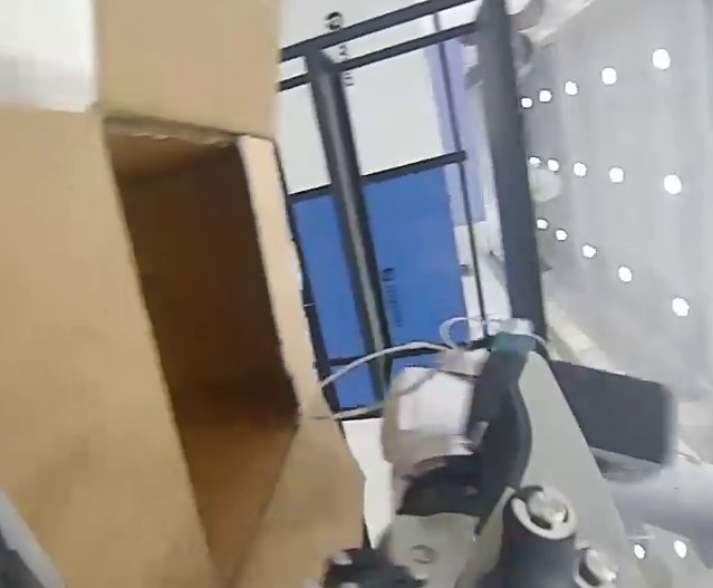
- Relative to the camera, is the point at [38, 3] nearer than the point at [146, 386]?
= No
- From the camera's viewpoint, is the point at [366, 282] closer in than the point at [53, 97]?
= No
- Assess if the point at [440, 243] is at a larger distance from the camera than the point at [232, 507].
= Yes
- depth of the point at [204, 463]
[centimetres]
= 35.2
